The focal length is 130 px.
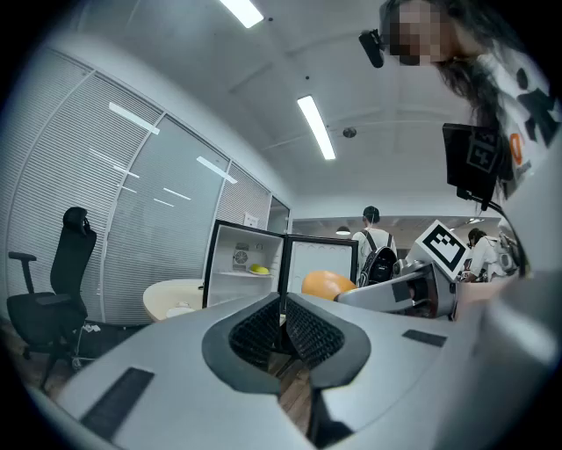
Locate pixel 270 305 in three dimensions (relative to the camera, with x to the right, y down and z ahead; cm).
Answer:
(-0.9, 6.0, 9.1)

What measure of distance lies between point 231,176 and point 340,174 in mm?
2576

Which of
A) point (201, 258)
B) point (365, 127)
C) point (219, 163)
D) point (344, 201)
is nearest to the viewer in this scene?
point (201, 258)

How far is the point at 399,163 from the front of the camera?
2.344 metres

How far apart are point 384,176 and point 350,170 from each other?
2.656ft

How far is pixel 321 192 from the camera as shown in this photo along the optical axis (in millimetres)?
3199

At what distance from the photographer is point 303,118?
2.063 meters

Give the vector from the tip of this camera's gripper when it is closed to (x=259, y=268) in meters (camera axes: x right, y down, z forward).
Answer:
(-0.146, 0.206, 0.667)

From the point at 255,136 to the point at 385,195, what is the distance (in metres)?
2.985

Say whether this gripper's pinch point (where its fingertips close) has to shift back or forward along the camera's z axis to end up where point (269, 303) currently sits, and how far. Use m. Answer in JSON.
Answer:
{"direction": "back", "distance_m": 0.020}

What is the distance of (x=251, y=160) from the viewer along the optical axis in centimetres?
223.2

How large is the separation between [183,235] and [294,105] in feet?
8.671

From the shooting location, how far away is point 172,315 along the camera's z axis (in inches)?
16.27

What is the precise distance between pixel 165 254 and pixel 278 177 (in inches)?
101.55

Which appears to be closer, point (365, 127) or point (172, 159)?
point (172, 159)

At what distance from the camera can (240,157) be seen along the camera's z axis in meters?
2.007

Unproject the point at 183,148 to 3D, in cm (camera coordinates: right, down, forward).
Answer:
(-116.4, -92.3, 122.5)

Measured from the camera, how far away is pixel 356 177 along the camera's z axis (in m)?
2.831

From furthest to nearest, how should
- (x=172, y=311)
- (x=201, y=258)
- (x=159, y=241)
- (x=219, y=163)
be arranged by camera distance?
(x=219, y=163)
(x=201, y=258)
(x=159, y=241)
(x=172, y=311)

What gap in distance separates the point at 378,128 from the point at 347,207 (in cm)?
179.4

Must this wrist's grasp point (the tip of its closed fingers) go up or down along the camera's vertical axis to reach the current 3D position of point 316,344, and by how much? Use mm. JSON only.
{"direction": "down", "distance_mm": 20}

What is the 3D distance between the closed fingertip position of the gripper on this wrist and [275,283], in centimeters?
69.9

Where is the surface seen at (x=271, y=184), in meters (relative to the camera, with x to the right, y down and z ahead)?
(-0.221, -0.881, 2.719)

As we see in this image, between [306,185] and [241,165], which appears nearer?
[241,165]

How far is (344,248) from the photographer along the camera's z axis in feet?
2.246

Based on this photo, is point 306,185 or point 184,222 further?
point 306,185

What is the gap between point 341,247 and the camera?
69.0cm
